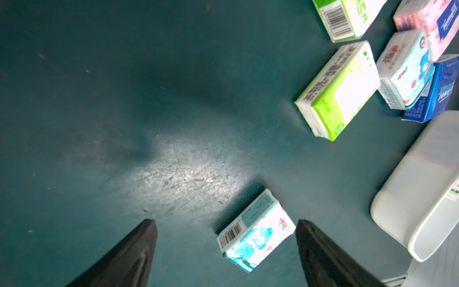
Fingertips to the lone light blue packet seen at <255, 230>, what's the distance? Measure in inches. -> It measures 3 in.
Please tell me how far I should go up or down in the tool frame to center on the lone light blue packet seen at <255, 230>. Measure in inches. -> You'd move 2 in down.
